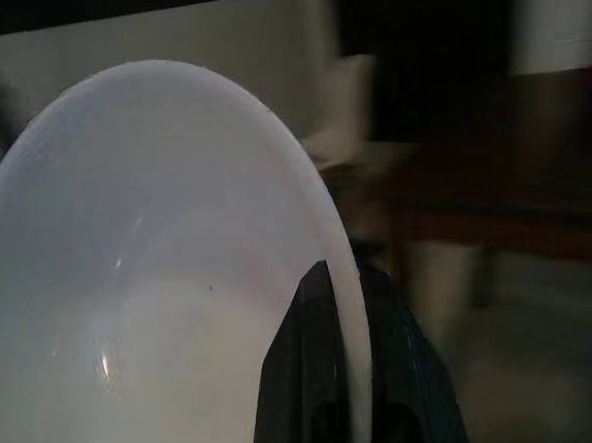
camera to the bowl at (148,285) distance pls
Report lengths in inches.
5.5in
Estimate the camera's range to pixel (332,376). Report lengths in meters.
0.066m
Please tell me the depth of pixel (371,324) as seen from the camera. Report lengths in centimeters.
7.4cm
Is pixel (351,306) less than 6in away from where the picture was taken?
yes
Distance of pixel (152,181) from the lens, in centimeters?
13.2cm
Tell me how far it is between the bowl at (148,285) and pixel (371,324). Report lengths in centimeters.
9.2cm
